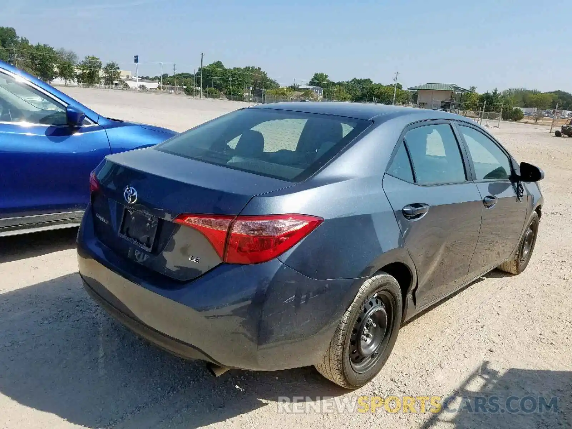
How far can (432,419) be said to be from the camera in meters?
2.66

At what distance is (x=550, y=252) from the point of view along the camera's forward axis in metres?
5.85

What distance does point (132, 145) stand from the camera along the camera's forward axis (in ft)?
15.7

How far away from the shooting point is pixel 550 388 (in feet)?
9.98

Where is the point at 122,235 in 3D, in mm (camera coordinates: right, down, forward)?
(-880, 111, 2564)

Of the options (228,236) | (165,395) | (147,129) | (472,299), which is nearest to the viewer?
(228,236)

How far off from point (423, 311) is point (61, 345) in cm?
274

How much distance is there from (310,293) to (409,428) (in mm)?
999

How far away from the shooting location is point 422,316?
3.90 meters

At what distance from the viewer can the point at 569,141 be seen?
97.5 ft

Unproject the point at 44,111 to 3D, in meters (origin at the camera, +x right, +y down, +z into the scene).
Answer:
(-2.21, -0.94, 4.36)

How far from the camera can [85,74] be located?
71.2 metres

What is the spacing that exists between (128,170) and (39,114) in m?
2.30

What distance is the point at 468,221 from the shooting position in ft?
11.3

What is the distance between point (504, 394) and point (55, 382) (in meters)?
2.65

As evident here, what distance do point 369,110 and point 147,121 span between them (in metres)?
16.7

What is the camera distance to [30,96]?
4.31m

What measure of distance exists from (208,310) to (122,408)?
840mm

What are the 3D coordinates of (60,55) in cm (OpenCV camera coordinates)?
(-3389, -2389, 7169)

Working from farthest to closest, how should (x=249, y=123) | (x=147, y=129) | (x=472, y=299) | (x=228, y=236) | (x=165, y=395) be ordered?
1. (x=147, y=129)
2. (x=472, y=299)
3. (x=249, y=123)
4. (x=165, y=395)
5. (x=228, y=236)

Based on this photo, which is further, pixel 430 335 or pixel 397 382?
pixel 430 335

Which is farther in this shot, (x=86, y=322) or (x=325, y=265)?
(x=86, y=322)

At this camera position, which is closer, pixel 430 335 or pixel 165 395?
pixel 165 395
